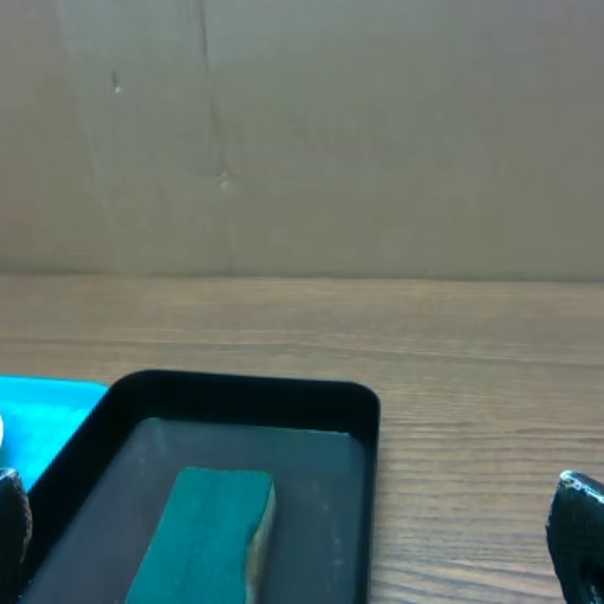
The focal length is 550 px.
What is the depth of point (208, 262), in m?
0.655
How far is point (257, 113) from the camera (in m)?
0.563
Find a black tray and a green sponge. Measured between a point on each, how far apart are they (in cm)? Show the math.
Black tray: at (292, 428), depth ≈ 38.8 cm
Green sponge: at (202, 564), depth ≈ 26.0 cm
Offset across the image ≈ 5.7 cm
Depth offset = 38.8 - 26.0 = 12.8 cm
Distance = sqrt(offset across the image^2 + depth offset^2) = sqrt(5.7^2 + 12.8^2) = 14.0 cm
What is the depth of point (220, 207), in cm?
61.9
